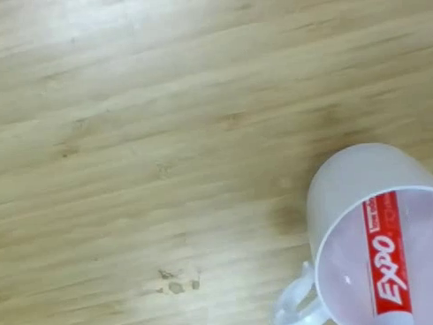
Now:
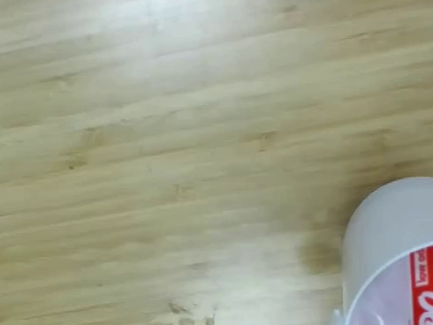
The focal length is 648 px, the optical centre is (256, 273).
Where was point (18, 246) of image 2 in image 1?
[19, 230]
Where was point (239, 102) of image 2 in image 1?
[208, 89]
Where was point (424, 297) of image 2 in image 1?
[377, 240]
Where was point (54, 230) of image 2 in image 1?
[52, 213]
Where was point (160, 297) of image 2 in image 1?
[150, 265]
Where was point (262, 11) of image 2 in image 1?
[223, 10]
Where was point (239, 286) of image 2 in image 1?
[219, 250]
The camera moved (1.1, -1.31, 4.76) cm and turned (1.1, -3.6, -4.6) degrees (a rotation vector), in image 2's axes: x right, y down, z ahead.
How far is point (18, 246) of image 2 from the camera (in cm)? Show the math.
Match in image 1: (19, 230)
Lens distortion: small
Corrected for the turn = (19, 230) rotated by (-1.1, 3.6, 4.6) degrees = (68, 226)
Parallax in x = 68 - 18 = 50 px
Pixels from centre = 68 - 256 = -188 px
Depth = (focal length * move right - pixels from centre * move ahead) / parallax = (648 * 1.1 - (-188) * 4.76) / 50 = (712.8 - (-894.88)) / 50 = 1607.68 / 50 = 32.2 cm
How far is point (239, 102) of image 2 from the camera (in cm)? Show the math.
Match in image 1: (208, 89)
Lens distortion: small
Corrected for the turn = (208, 89) rotated by (-1.1, 3.6, 4.6) degrees = (263, 101)
Parallax in x = 263 - 239 = 24 px
Pixels from centre = 263 - 256 = 7 px
Depth = (focal length * move right - pixels from centre * move ahead) / parallax = (648 * 1.1 - 7 * 4.76) / 24 = (712.8 - 33.32) / 24 = 679.48 / 24 = 28.3 cm
